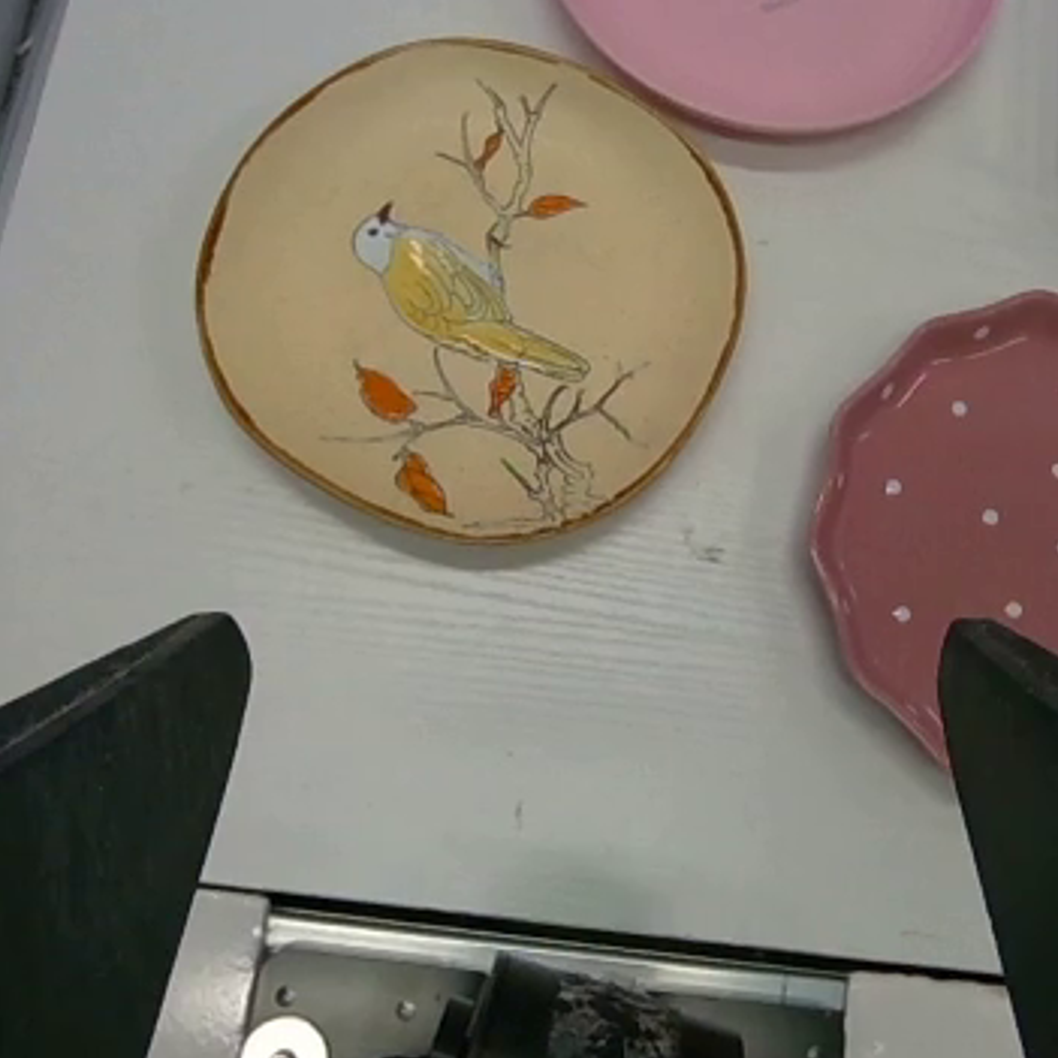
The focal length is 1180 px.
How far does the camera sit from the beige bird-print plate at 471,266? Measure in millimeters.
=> 452 millimeters
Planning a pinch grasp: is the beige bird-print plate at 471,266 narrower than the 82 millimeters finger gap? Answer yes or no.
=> no
